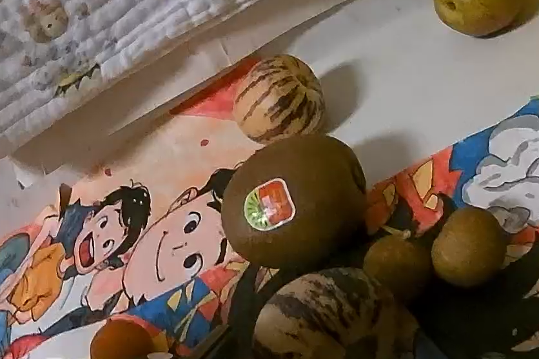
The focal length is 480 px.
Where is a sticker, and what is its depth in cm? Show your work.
Position in the image: (267, 205)
Endpoints: (259, 186), (277, 227)
Span in pixels = sqrt((277 - 259)**2 + (227 - 186)**2) = 45 px
Actual span ~ 1.8 cm
Distance = focal length * actual span / span in pixels = 480 * 1.8 / 45 = 19.2 cm
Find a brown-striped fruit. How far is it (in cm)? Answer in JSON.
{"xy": [331, 347], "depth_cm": 13.8}
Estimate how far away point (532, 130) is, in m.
0.202
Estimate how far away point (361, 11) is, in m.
0.314
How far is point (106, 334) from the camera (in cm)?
21.1
